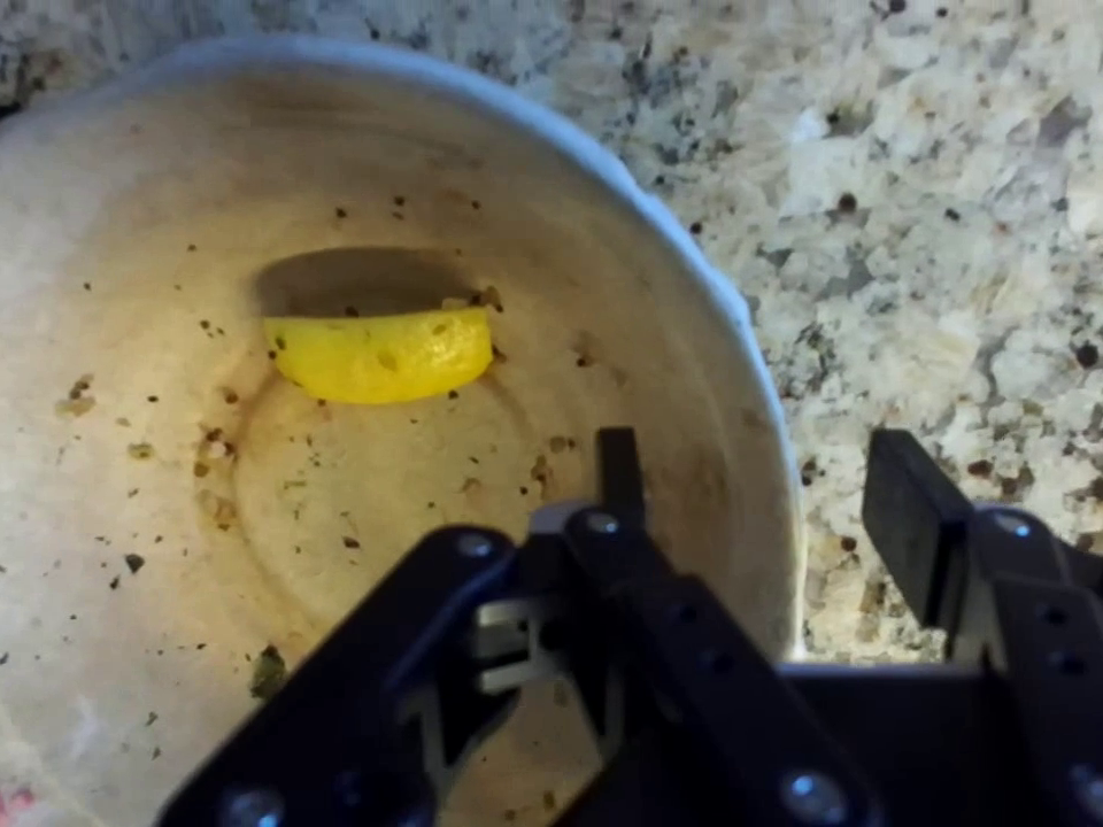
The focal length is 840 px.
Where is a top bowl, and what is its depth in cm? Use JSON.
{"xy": [143, 518], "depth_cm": 22.0}
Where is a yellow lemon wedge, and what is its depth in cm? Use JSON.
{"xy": [377, 360], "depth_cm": 20.2}
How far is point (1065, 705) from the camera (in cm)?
8.0
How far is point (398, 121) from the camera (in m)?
0.160
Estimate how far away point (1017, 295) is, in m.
0.221
